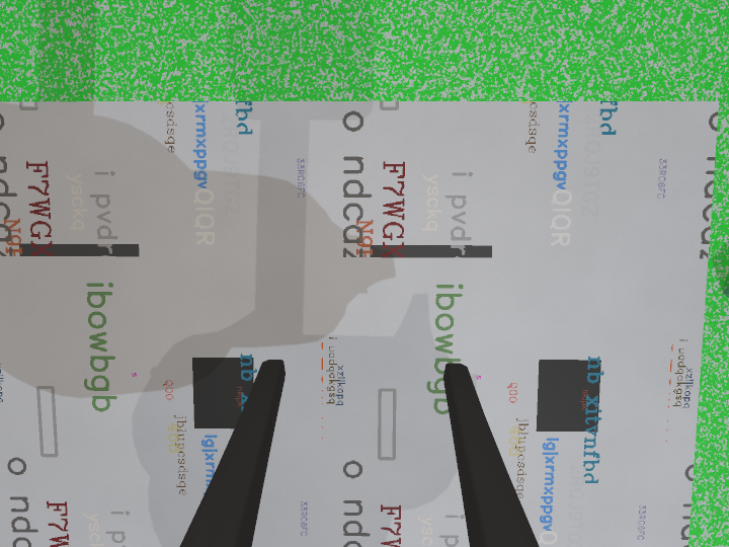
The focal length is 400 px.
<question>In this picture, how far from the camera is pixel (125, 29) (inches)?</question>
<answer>I'd estimate 6.0 inches.</answer>
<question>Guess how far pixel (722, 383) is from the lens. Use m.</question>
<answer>About 0.160 meters.</answer>
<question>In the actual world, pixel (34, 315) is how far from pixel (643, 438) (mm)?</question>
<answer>Looks like 249 millimeters.</answer>
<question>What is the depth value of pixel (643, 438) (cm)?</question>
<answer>It's roughly 16.1 centimeters from the lens.</answer>
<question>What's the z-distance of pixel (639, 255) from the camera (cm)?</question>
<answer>Close to 15.6 centimeters.</answer>
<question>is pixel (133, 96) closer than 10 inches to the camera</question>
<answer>Yes.</answer>
